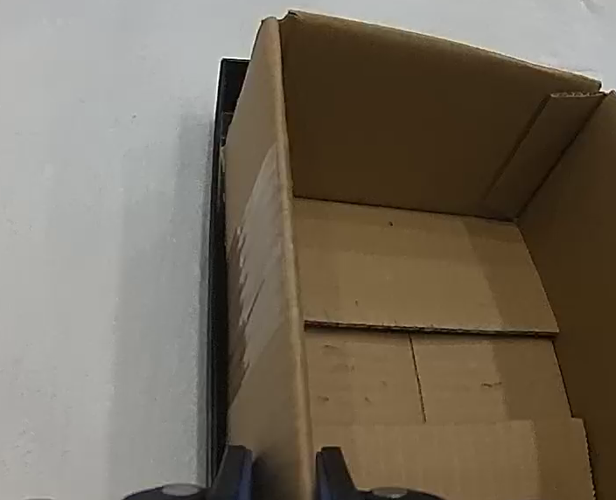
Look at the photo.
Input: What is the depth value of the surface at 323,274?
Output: 26.0cm.
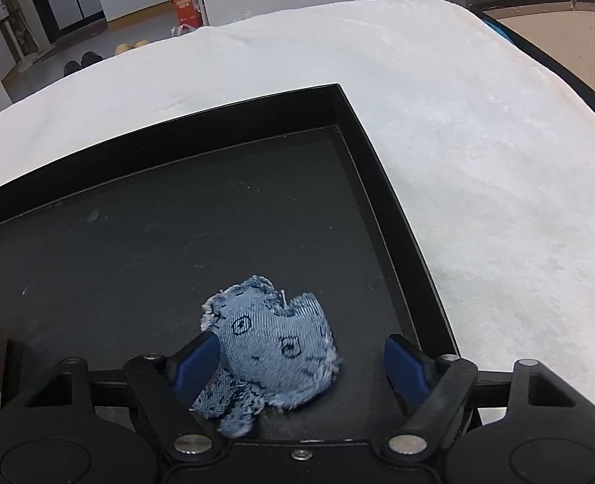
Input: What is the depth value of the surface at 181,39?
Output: 43.7cm.
